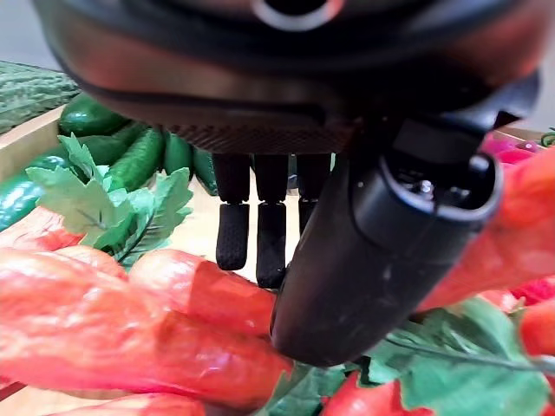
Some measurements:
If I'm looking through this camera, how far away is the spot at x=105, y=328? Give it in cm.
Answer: 7.0 centimeters.
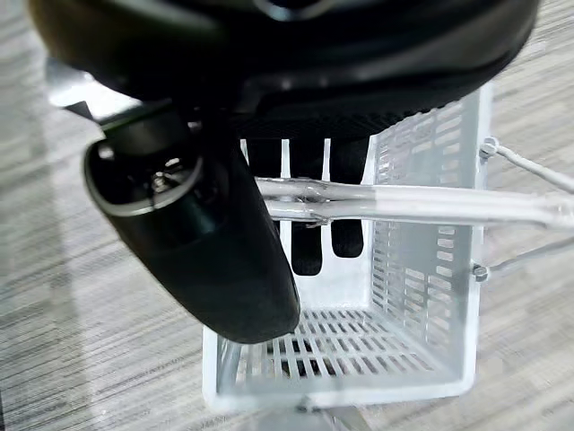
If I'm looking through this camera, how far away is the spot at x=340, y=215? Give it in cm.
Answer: 10.9 centimeters.
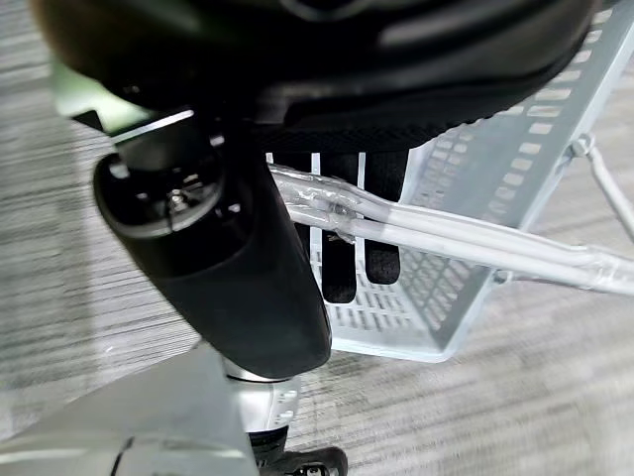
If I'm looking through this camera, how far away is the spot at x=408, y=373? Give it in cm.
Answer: 60.6 centimeters.
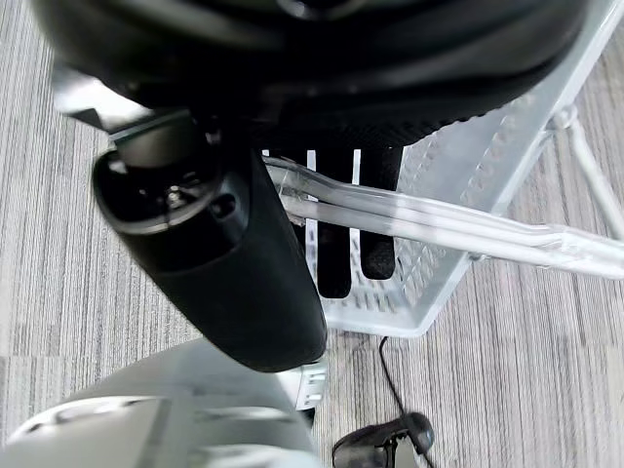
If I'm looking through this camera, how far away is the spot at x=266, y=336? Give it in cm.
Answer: 7.8 centimeters.
